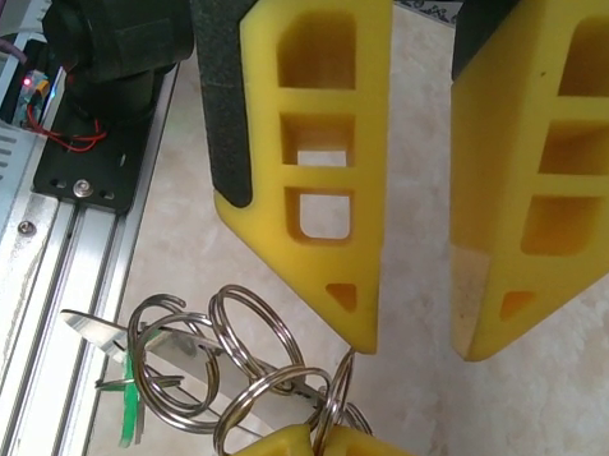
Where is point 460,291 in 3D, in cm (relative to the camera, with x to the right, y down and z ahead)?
(3.0, 1.2, 9.5)

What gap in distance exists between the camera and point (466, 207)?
97 mm

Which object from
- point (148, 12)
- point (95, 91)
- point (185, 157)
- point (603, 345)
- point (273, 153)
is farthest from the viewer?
point (603, 345)

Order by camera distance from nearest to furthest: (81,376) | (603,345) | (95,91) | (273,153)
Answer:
(273,153), (81,376), (95,91), (603,345)

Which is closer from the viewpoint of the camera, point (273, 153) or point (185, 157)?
point (273, 153)

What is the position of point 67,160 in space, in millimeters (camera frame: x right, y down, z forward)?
(-182, -51, 392)

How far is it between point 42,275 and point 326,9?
1.173 ft

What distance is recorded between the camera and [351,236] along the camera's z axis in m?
0.079

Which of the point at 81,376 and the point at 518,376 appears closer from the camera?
the point at 81,376

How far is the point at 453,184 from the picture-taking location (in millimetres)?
109

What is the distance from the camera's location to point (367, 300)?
0.082 m

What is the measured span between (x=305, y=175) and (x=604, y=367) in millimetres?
555

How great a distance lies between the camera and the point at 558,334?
50.1 centimetres

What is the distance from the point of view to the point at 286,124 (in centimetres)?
7.5

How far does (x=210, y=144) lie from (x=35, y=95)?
0.392 metres

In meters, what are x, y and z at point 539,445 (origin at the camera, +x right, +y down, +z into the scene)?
(0.217, 0.201, 0.443)

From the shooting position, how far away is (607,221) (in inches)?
2.92

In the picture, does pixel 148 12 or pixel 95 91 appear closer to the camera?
pixel 148 12

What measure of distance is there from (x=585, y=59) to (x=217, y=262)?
1.171ft

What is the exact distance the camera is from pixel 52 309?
35.5 cm

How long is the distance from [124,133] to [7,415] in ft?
0.738

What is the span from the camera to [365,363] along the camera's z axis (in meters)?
0.418

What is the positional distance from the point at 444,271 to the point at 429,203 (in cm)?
7.3
